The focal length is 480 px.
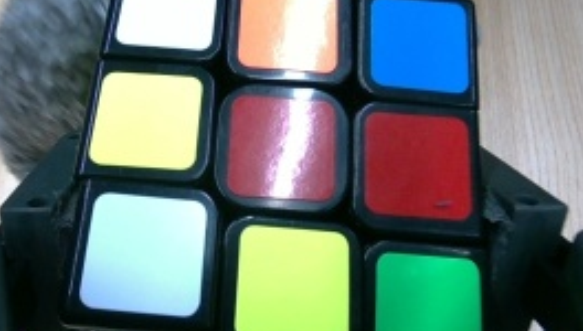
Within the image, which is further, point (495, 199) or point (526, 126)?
point (526, 126)

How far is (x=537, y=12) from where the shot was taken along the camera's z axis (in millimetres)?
232

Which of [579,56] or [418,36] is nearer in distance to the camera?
[418,36]

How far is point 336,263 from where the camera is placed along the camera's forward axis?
7.3cm

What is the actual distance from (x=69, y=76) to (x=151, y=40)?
26 millimetres

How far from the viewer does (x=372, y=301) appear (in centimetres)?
7.3

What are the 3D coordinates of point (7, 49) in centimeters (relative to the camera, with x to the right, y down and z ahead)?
(-5.9, -2.4, 9.3)

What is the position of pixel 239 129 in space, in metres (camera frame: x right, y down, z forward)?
(-0.009, -0.006, 0.078)

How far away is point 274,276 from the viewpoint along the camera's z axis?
0.234 ft

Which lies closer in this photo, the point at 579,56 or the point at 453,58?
the point at 453,58

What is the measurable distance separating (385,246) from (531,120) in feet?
0.499

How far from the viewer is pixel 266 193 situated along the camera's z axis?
7.6 cm

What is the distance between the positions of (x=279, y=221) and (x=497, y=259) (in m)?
0.035

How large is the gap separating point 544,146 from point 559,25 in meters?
0.067

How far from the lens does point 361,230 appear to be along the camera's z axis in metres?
0.077

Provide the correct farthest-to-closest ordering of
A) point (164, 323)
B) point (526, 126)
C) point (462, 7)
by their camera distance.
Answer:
point (526, 126) → point (462, 7) → point (164, 323)

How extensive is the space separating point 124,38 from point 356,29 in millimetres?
40

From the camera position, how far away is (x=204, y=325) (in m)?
0.069

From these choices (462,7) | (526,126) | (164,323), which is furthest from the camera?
(526,126)

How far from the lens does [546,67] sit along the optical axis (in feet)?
0.709

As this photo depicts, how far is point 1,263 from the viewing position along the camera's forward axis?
0.210 ft

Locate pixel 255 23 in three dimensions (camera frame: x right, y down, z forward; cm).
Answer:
(-0.7, -2.5, 8.3)

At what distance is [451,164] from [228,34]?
0.043m
